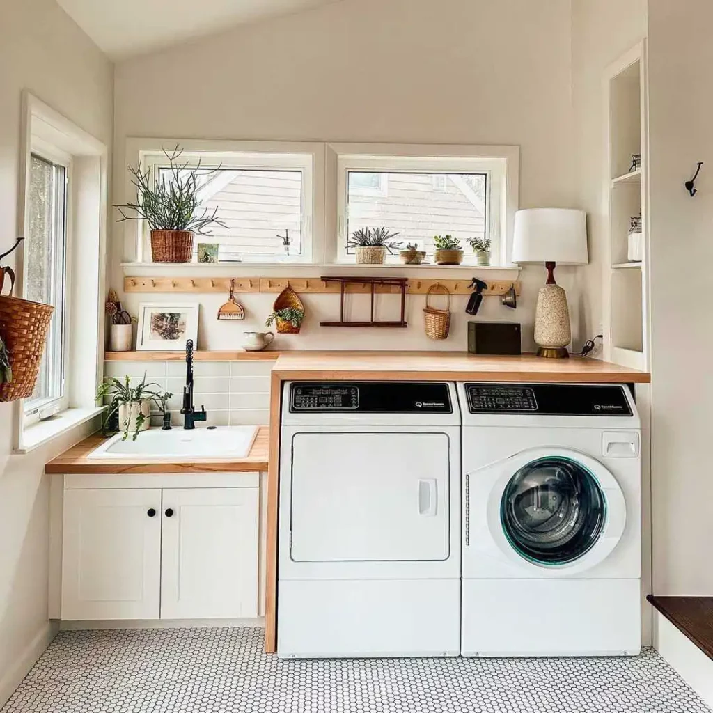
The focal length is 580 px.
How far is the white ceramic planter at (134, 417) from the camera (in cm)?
268.0
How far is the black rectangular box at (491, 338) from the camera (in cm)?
281.2
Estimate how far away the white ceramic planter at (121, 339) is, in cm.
285.5
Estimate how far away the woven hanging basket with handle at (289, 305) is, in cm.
293.9
